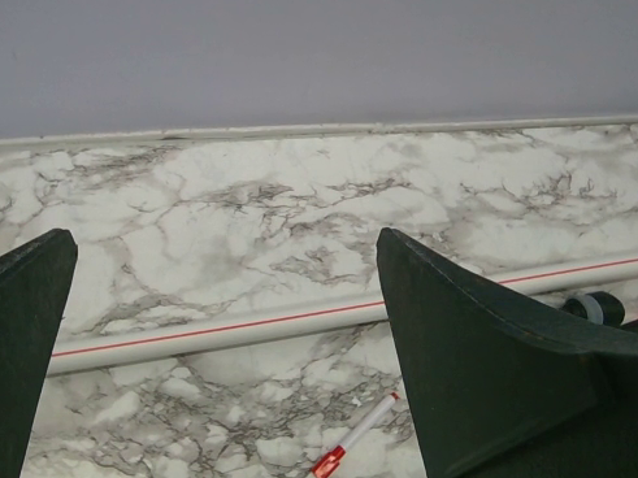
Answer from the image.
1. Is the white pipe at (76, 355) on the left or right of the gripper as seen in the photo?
left
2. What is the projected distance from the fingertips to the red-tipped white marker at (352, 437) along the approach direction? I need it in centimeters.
I'd say 2.9 cm.
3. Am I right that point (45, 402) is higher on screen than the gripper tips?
Nope.
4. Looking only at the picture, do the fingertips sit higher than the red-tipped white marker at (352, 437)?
Yep.
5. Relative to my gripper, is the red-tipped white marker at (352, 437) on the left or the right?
right
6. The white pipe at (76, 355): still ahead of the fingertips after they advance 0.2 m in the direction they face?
Nope
